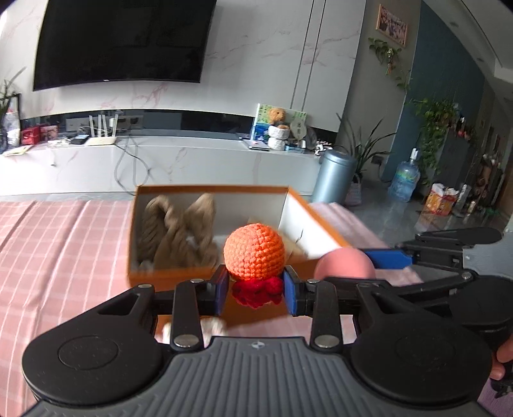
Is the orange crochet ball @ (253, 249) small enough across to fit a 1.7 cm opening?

Nope.

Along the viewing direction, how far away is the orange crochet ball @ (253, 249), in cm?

13.4

